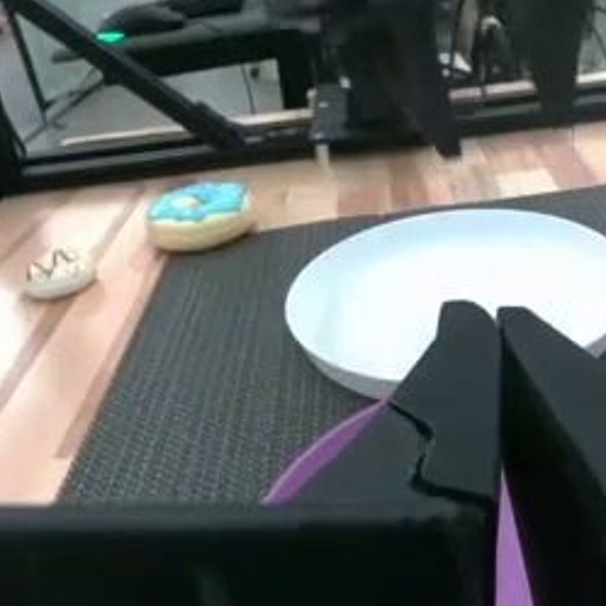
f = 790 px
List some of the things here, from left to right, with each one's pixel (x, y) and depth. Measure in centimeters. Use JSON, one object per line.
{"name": "white donut", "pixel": [59, 273], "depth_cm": 53.4}
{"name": "blue frosted donut", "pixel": [191, 203], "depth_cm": 59.7}
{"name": "white donut", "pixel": [203, 215], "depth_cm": 57.4}

